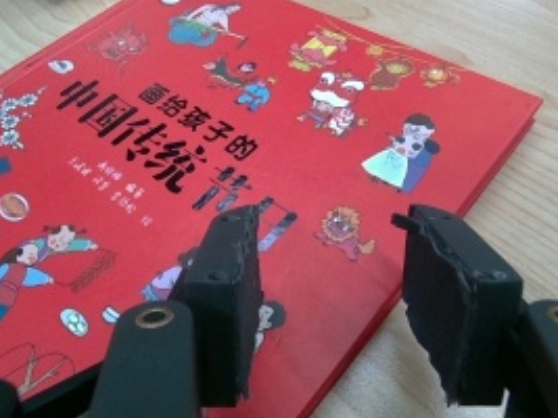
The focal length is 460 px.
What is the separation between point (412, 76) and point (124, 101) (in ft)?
0.34

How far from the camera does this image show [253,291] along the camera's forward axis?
8.6cm

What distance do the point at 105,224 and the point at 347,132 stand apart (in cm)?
7.9

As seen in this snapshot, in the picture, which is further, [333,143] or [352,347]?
[333,143]

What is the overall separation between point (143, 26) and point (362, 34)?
9.2cm

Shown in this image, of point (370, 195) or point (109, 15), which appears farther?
point (109, 15)

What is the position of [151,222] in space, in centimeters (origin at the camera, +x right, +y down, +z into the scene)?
(-3.7, 0.4, 13.4)

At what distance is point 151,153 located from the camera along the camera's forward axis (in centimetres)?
15.0

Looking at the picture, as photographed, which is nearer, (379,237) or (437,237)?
(437,237)

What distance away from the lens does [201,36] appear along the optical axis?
18.4 cm

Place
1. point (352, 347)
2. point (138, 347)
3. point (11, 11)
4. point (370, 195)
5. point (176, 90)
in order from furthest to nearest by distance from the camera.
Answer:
point (11, 11) → point (176, 90) → point (370, 195) → point (352, 347) → point (138, 347)

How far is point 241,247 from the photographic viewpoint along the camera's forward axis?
81mm

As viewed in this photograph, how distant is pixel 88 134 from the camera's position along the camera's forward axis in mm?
159

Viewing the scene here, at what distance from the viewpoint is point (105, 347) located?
113 mm

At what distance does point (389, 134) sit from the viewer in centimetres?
14.2

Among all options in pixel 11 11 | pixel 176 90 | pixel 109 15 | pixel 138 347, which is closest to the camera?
pixel 138 347

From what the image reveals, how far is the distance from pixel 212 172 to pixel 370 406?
0.264ft

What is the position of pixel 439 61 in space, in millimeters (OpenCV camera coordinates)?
(57, -52, 159)

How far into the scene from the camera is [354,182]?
13.3cm

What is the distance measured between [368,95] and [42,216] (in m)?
0.11

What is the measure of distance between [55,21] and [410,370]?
0.23m

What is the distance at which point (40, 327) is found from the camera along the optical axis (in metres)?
0.12

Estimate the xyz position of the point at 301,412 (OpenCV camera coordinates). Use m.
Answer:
(0.005, 0.045, 0.100)
